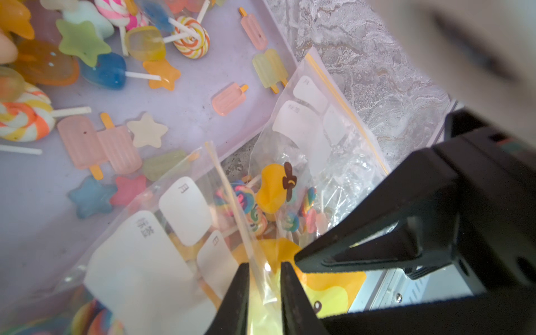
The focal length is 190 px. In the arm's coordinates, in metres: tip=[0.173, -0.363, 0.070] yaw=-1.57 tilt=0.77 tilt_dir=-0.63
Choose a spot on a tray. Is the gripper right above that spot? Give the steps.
Tray: pixel (47, 239)
Spot straight below the gripper: (261, 267)
Error right in the image ≈ -0.099 m
Error up in the image ≈ 0.014 m
Image right, in the arm's axes = (cos(yaw), sin(yaw)) = (cos(-1.57), sin(-1.57)) = (0.001, -1.000)
Image up, in the arm's axes = (-sin(yaw), cos(yaw)) = (1.000, 0.001)
Move = error right * image right + error up * image up = -0.099 * (0.001, -1.000) + 0.014 * (1.000, 0.001) = (0.014, 0.099) m
Target = tip + move = (0.173, -0.363) + (0.014, 0.099) = (0.187, -0.264) m
Length of the move = sqrt(0.014^2 + 0.099^2) = 0.100 m
Lined up (within 0.02 m)? 0.100 >= 0.02, so no
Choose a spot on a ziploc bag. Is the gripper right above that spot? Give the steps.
Ziploc bag: pixel (155, 271)
Spot straight below the gripper: (261, 267)
Error right in the image ≈ -0.049 m
Error up in the image ≈ 0.008 m (measured in the arm's xy plane; from this camera angle, the point appears below the landing spot)
Image right, in the arm's axes = (cos(yaw), sin(yaw)) = (cos(-1.57), sin(-1.57)) = (0.001, -1.000)
Image up, in the arm's axes = (-sin(yaw), cos(yaw)) = (1.000, 0.001)
Move = error right * image right + error up * image up = -0.049 * (0.001, -1.000) + 0.008 * (1.000, 0.001) = (0.008, 0.049) m
Target = tip + move = (0.173, -0.363) + (0.008, 0.049) = (0.181, -0.314) m
Length of the move = sqrt(0.008^2 + 0.049^2) = 0.050 m
Lined up (within 0.02 m)? 0.050 >= 0.02, so no
